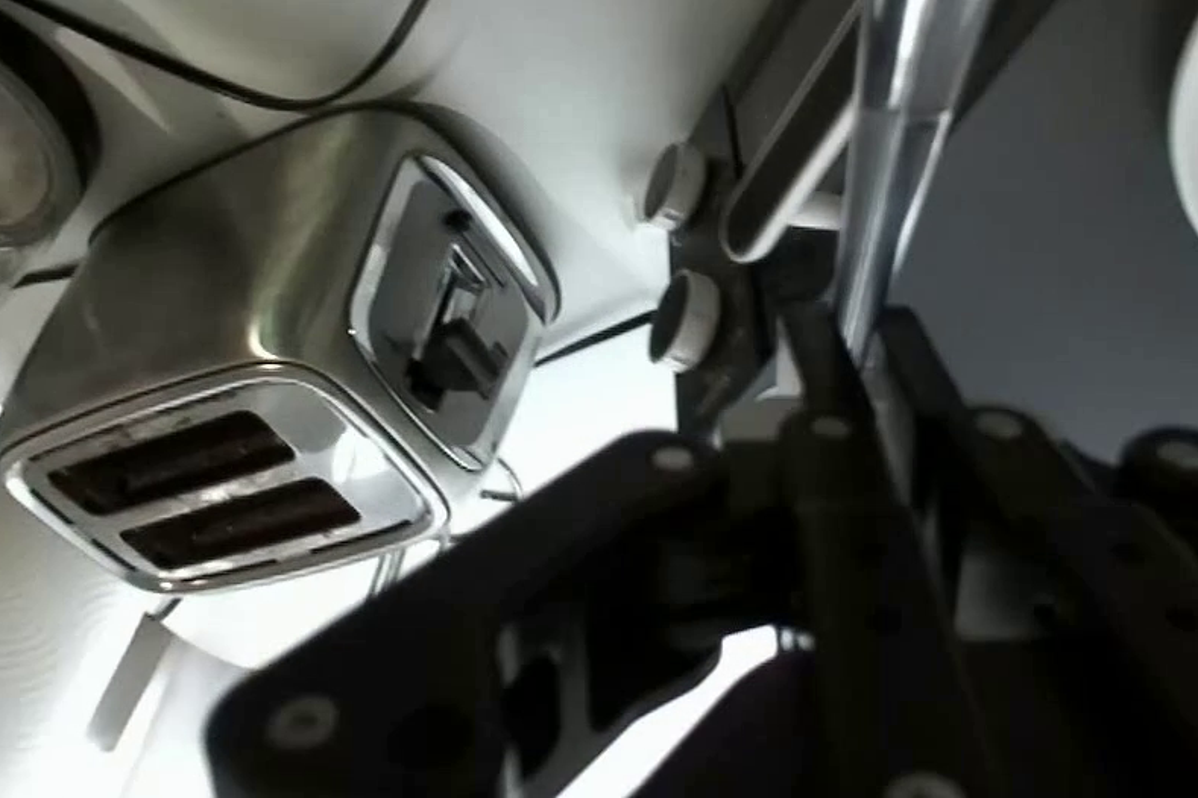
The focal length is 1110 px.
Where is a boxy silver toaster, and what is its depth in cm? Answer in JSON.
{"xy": [277, 367], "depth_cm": 47.6}
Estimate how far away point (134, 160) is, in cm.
65.6
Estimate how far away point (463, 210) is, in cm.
59.1
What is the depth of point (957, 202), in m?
0.347
